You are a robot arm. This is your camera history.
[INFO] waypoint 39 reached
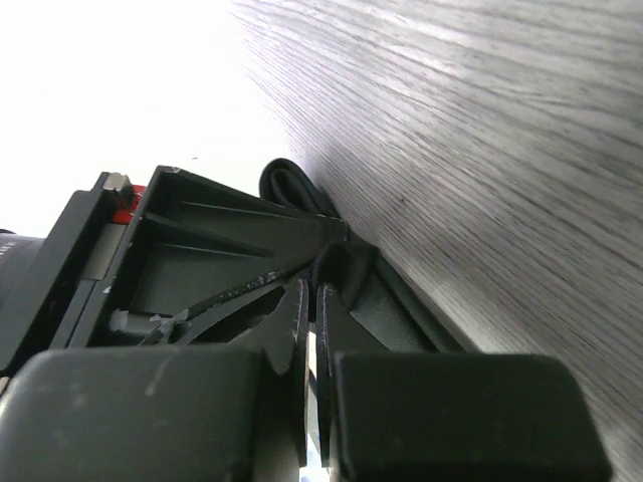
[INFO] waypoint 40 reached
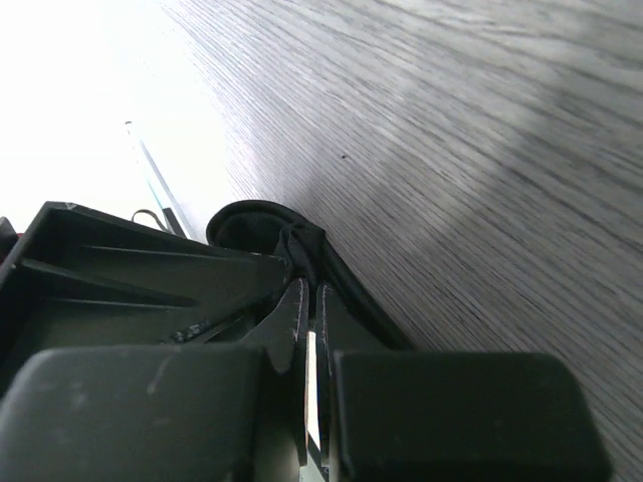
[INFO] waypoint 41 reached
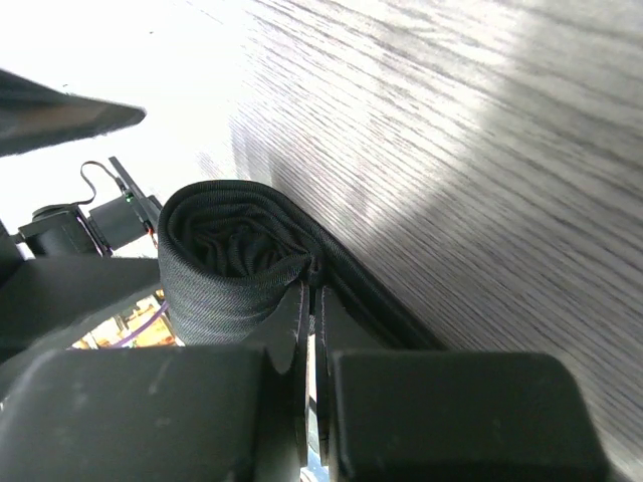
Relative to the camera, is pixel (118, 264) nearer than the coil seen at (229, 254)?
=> No.
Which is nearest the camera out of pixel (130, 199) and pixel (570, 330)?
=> pixel (570, 330)
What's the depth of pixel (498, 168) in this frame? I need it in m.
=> 0.070
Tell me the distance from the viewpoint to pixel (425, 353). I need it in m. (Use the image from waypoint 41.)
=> 0.035
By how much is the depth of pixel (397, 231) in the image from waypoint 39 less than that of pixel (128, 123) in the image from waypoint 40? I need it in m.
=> 0.485
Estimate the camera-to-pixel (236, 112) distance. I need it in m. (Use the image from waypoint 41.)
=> 0.148
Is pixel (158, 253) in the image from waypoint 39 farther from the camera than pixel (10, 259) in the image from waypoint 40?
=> Yes.
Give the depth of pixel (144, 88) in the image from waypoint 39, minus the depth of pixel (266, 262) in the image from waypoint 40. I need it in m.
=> 0.434
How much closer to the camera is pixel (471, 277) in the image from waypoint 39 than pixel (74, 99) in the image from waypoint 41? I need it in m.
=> 0.023
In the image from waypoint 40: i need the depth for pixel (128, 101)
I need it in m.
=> 0.523
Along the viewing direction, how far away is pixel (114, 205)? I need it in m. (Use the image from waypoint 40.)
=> 0.716
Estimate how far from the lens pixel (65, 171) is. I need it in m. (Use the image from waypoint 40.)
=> 0.629
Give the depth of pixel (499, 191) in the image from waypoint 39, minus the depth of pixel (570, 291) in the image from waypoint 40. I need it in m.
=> 0.021
